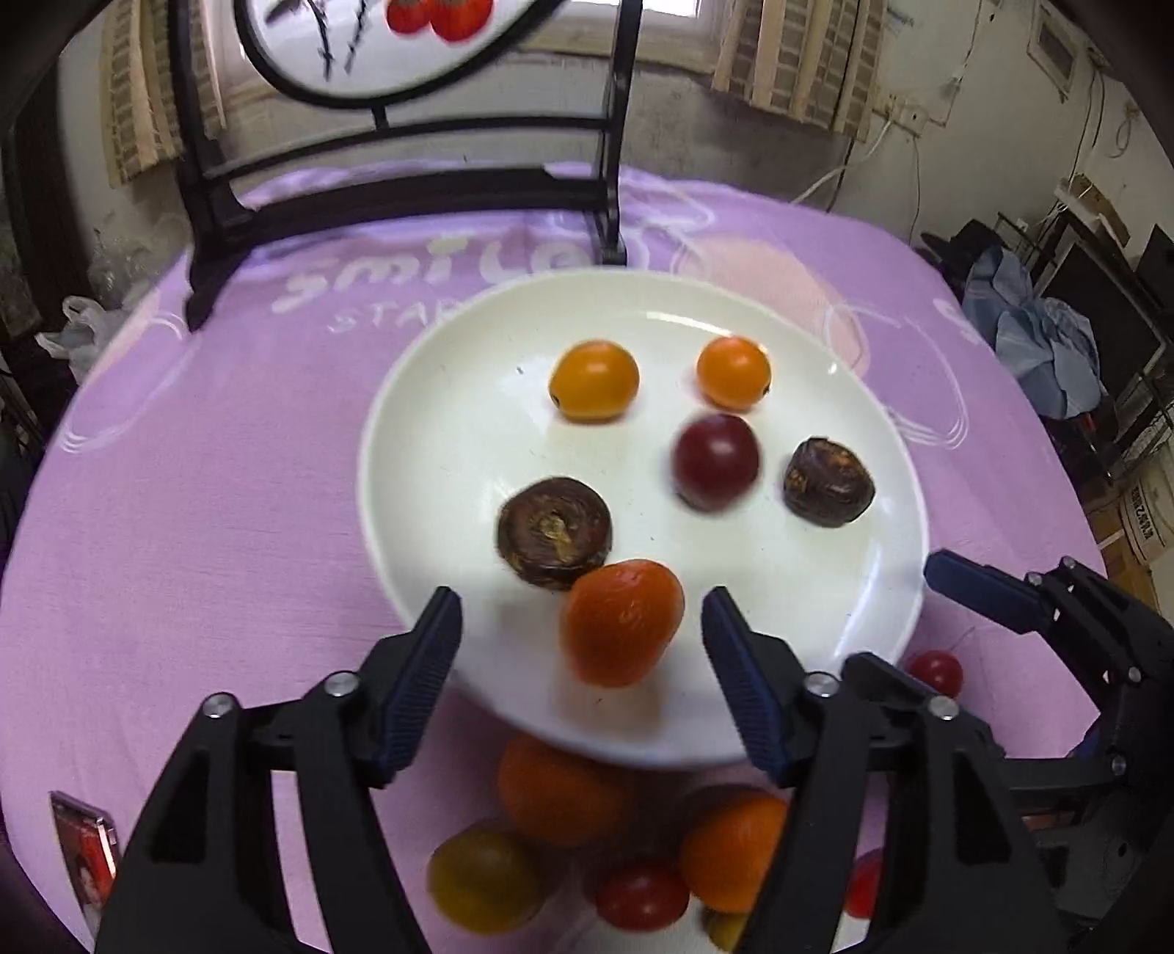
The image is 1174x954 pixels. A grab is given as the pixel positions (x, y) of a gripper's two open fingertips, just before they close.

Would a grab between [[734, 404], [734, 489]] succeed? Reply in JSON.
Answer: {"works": false, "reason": "finger_hits_object"}

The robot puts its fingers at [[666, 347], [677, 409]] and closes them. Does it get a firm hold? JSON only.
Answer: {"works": false, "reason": "misses"}

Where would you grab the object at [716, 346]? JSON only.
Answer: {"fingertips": [[673, 370], [778, 389]]}

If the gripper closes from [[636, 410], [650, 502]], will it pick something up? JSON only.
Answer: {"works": false, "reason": "finger_hits_object"}

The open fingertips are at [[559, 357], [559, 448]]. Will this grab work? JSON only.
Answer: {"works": true}

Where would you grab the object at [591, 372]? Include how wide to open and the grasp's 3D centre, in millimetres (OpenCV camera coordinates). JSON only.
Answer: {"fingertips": [[511, 390], [674, 413]], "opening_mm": 77, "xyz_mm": [6, -38, 208]}

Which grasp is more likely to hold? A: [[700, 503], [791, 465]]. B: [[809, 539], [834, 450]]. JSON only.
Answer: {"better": "B", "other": "finger_hits_object"}

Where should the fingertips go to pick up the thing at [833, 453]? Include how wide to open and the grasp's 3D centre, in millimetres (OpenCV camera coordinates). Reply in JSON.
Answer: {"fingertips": [[809, 420], [838, 566]], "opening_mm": 82, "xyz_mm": [119, 2, 197]}

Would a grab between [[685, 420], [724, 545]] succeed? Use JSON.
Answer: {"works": true}

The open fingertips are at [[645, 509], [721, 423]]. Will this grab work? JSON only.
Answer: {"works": true}

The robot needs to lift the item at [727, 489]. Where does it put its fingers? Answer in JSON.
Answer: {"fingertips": [[647, 443], [764, 513]]}

